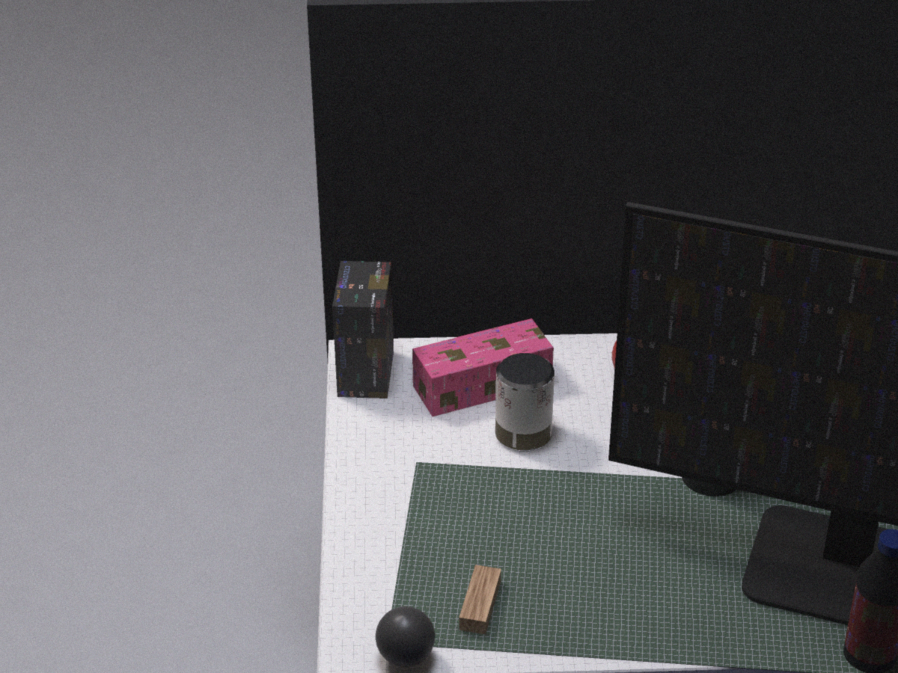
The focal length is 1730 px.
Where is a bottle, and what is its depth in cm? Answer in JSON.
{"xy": [875, 610], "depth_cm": 186.8}
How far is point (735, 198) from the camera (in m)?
2.437
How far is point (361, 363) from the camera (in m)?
2.282
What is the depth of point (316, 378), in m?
3.796
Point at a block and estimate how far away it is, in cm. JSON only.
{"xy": [480, 599], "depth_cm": 199.0}
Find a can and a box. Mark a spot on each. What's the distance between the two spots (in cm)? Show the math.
Can: pixel (524, 401), depth ≈ 217.6 cm
Box: pixel (363, 329), depth ≈ 224.9 cm
Gap in the image plane ≈ 22.6 cm
Depth gap = 224.9 - 217.6 = 7.3 cm
Distance = sqrt(gap in the image plane^2 + depth gap^2) = sqrt(22.6^2 + 7.3^2) = 23.7 cm
